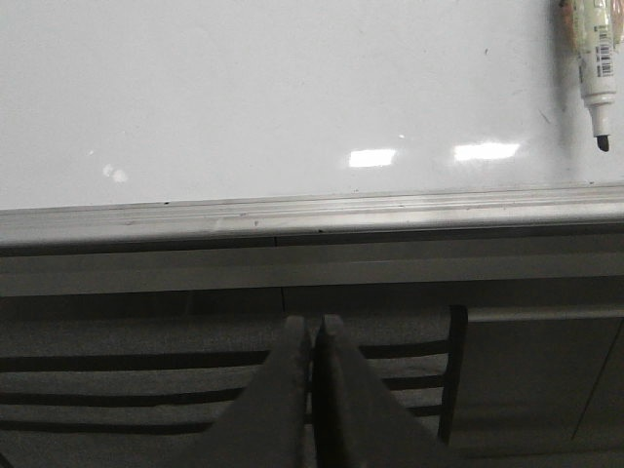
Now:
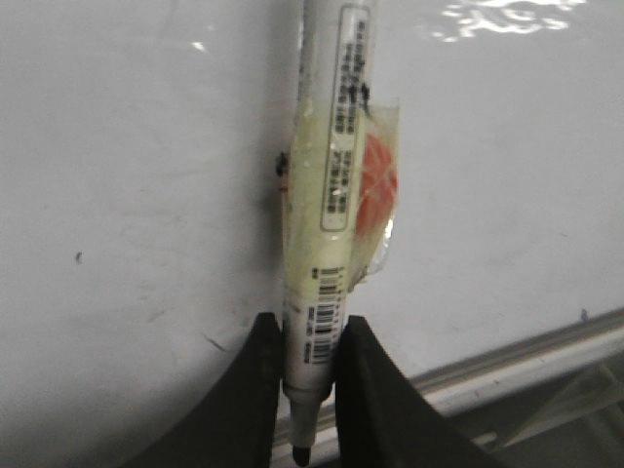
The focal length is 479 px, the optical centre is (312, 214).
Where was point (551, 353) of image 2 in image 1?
out of view
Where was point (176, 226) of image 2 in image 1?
[536, 42]
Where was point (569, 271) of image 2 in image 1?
out of view
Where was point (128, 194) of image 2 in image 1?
[515, 21]
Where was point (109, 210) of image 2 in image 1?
[505, 28]
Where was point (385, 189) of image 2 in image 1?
out of view
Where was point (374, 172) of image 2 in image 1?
out of view
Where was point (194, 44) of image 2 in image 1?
out of view
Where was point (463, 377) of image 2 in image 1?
out of view
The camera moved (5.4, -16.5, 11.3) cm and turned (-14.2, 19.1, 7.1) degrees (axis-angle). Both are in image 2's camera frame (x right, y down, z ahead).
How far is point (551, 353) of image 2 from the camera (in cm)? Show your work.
Same point in image 1: out of view, so can't triangulate
Estimated depth ≈ 18.7 cm
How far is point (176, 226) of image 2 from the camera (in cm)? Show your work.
Same point in image 1: (536, 42)
Lens distortion: small
Without the rotation = (536, 42) rotated by (14.2, -19.1, -7.1) degrees = (348, -104)
Parallax in y = -104 - 226 = -330 px
Pixels from centre = -104 - 214 = -318 px
Depth = (focal length * move down - pixels from centre * move ahead) / parallax = (479 * (-16.5) - (-318) * 11.3) / (-330) = (-7903.5 - (-3593.4)) / (-330) = -4310.1 / (-330) = 13.1 cm
